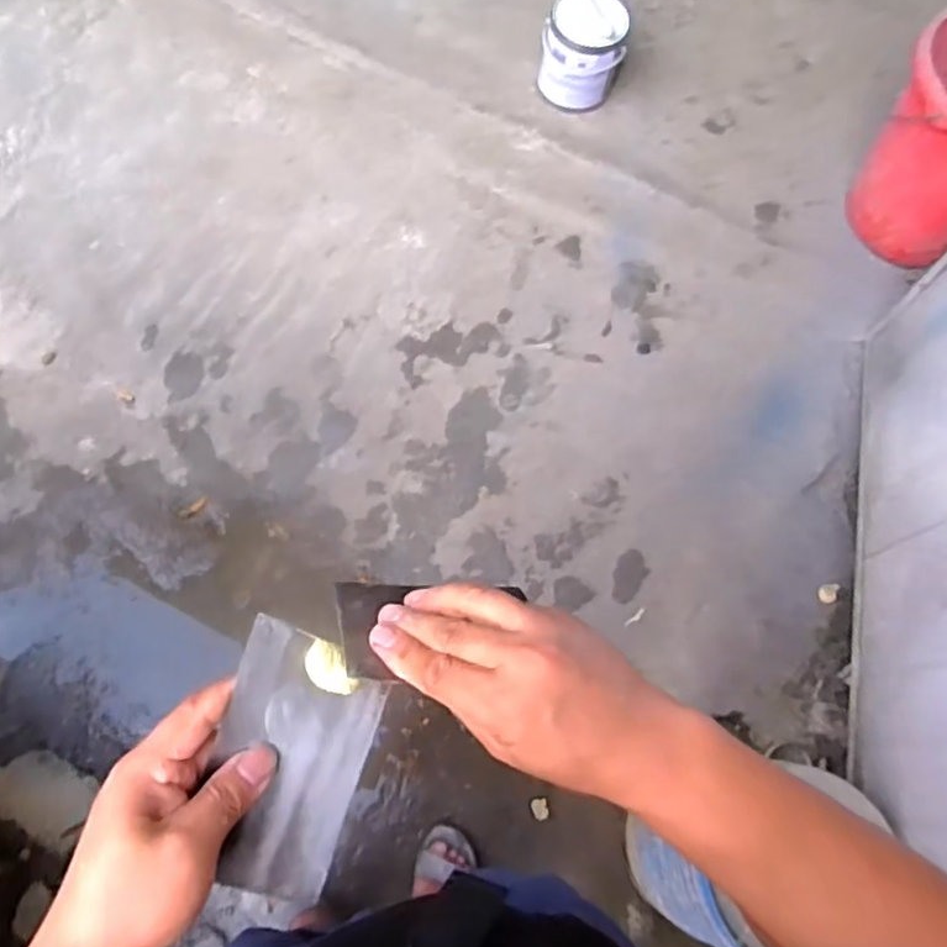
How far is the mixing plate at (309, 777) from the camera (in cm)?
36.1
